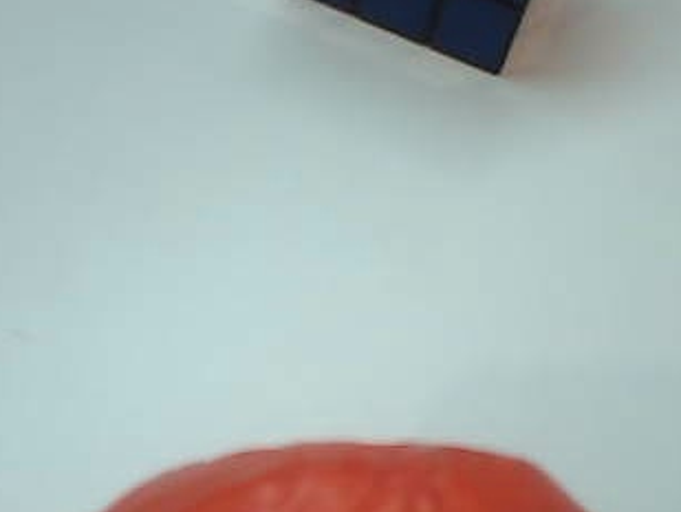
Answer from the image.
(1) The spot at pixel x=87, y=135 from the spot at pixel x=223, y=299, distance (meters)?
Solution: ~0.050 m
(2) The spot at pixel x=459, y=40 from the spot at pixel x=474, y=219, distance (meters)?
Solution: ~0.051 m
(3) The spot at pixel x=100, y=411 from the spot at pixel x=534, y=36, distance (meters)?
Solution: ~0.160 m
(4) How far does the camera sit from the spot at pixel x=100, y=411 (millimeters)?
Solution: It's 173 mm away.
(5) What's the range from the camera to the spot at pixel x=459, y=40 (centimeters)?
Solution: 24.7 cm, roughly.
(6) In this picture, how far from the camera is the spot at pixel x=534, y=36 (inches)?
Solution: Maybe 10.7 in.
